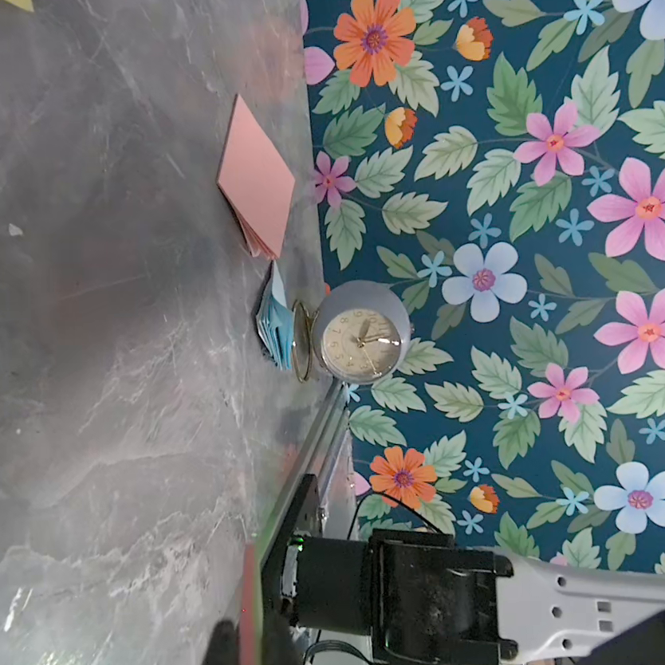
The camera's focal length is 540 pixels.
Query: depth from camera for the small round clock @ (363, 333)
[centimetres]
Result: It's about 47.4 cm away.
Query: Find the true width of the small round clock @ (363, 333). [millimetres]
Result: Just about 86 mm.
